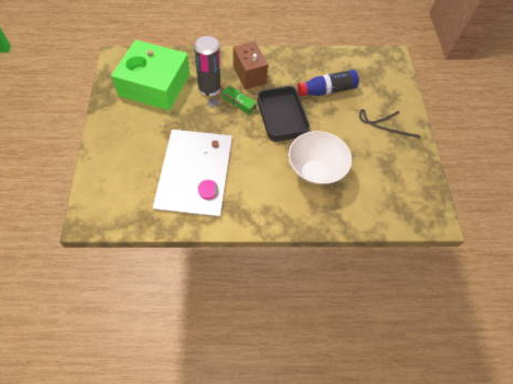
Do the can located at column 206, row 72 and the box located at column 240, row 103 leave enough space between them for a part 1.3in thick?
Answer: no
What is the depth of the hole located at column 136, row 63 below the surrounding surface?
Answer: around 1.0in
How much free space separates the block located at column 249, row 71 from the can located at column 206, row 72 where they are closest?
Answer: around 2.0in
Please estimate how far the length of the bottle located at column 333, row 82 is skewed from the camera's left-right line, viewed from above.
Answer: around 16°
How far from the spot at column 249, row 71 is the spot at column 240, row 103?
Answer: around 2.9in
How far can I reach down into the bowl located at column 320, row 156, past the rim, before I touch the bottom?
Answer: around 2.2in
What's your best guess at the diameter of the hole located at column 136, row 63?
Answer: around 1.9in
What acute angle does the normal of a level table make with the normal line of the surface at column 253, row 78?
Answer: around 90°
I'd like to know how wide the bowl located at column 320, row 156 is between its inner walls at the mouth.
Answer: around 4.7in
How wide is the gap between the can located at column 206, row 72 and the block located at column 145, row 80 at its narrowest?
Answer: around 1.4in
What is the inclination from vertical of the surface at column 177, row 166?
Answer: around 90°
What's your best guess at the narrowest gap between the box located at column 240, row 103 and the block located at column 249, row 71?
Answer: around 1.1in
